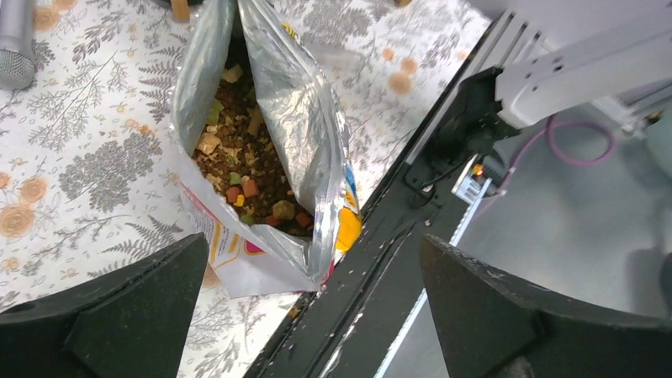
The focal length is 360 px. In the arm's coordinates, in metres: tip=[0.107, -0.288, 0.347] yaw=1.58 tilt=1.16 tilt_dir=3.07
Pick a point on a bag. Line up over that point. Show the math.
Bag: at (311, 133)
Where the gripper would land: (290, 260)
Offset right in the image ~ 0.015 m
Offset up in the image ~ 0.090 m
Image right, in the arm's axes = (cos(yaw), sin(yaw)) = (cos(1.58), sin(1.58)) = (-0.009, 1.000)
Image up, in the arm's axes = (-sin(yaw), cos(yaw)) = (-1.000, -0.009)
Move = offset right * image right + offset up * image up = 0.015 * (-0.009, 1.000) + 0.090 * (-1.000, -0.009) = (-0.090, 0.014) m
New position = tip + move = (0.107, -0.288) + (-0.090, 0.014) = (0.017, -0.274) m
Distance to move = sqrt((-0.090)**2 + 0.014**2) = 0.091 m
Lined up before moving (within 0.02 m)? 0.091 >= 0.02, so no
